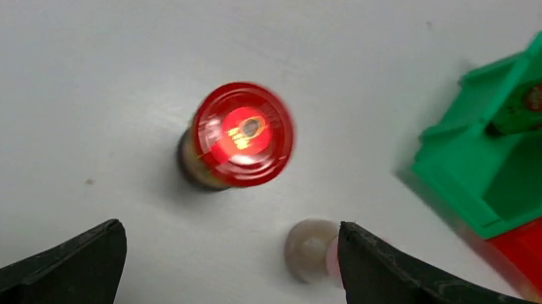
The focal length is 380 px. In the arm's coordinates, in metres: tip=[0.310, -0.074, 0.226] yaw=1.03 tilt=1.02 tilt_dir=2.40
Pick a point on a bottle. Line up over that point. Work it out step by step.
Bottle: pixel (534, 106)
Spot straight below the gripper: (169, 226)
Offset right in the picture ≈ 0.350 m
Offset up in the picture ≈ 0.120 m
Picture right, in the arm's axes = (cos(yaw), sin(yaw)) = (cos(1.03), sin(1.03)) = (0.515, 0.857)
Picture up, in the arm's axes = (-sin(yaw), cos(yaw)) = (-0.857, 0.515)
Move = offset right × picture right + offset up × picture up = 0.350 × (0.515, 0.857) + 0.120 × (-0.857, 0.515) = (0.077, 0.362) m
Goal = tip + move = (0.310, -0.074) + (0.077, 0.362) = (0.387, 0.288) m
Length of the move = √(0.077² + 0.362²) = 0.370 m
Lined up to begin with (within 0.02 m)? 0.370 ≥ 0.02, so no
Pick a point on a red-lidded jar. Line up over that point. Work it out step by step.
Red-lidded jar: pixel (237, 142)
Spot straight below the gripper: (169, 226)
Offset right in the picture ≈ 0.024 m
Offset up in the picture ≈ 0.051 m
Picture right, in the arm's axes = (cos(yaw), sin(yaw)) = (cos(1.03), sin(1.03)) = (0.515, 0.857)
Picture up, in the arm's axes = (-sin(yaw), cos(yaw)) = (-0.857, 0.515)
Move = offset right × picture right + offset up × picture up = 0.024 × (0.515, 0.857) + 0.051 × (-0.857, 0.515) = (-0.031, 0.047) m
Goal = tip + move = (0.310, -0.074) + (-0.031, 0.047) = (0.279, -0.027) m
Length of the move = √((-0.031)² + 0.047²) = 0.056 m
Lined up to begin with (within 0.02 m)? 0.056 ≥ 0.02, so no
